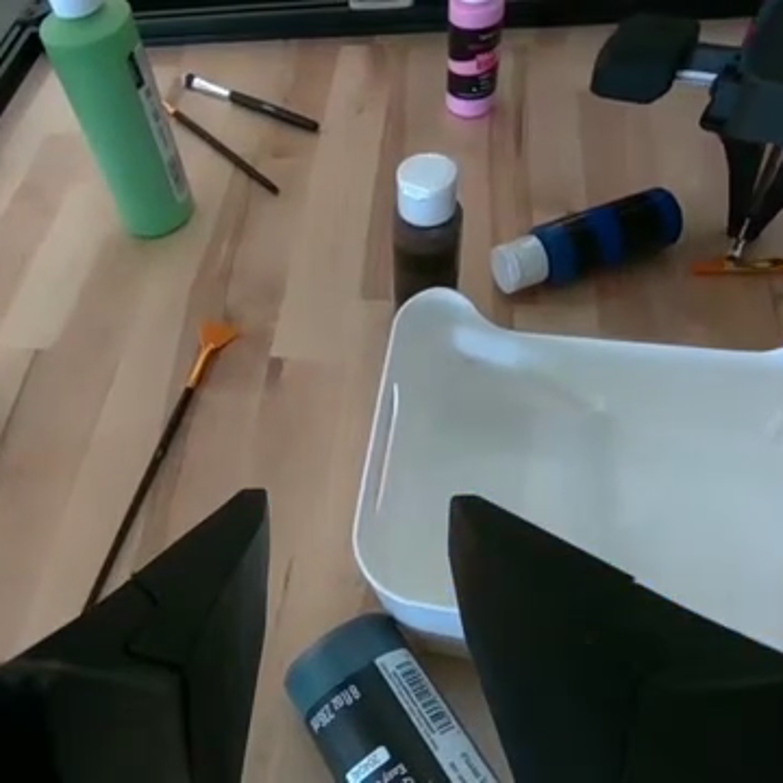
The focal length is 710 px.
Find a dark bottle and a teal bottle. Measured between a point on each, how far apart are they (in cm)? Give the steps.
Dark bottle: pixel (427, 238), depth: about 32.9 cm
Teal bottle: pixel (107, 118), depth: about 39.0 cm
Offset in the image plane: about 18.5 cm
Depth offset = 39.0 - 32.9 = 6.1 cm
Total distance = sqrt(offset in the image plane^2 + depth offset^2) = sqrt(18.5^2 + 6.1^2) = 19.5 cm
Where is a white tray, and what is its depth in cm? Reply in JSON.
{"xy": [697, 460], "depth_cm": 31.7}
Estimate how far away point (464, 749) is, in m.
0.23
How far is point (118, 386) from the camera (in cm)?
39.8
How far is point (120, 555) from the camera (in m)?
0.34
